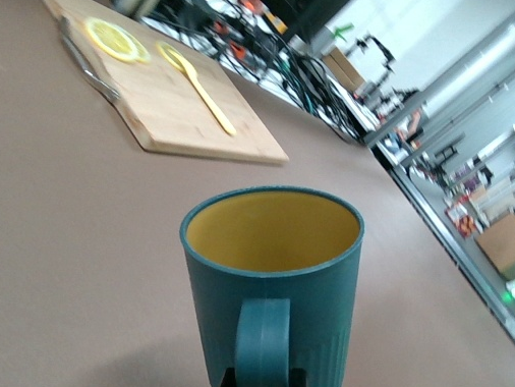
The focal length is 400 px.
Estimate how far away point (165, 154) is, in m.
0.42
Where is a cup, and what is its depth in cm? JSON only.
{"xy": [273, 252], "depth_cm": 21.1}
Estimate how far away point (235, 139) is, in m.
0.56
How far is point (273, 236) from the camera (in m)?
0.21
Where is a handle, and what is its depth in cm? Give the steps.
Location: (264, 321)
Edges: (238, 381), (288, 382)
Apparent size = √((288 − 238)² + (382 − 381)²) = 50 px
Real size ≈ 1.7 cm
Distance = focal length × real size / apparent size = 400 × 1.7 / 50 = 13.6 cm
